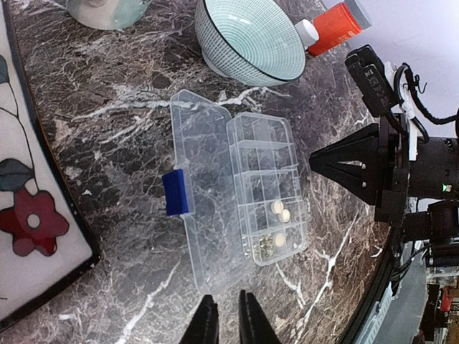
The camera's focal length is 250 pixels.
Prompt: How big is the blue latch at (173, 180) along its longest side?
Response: Maybe 1.0 in.

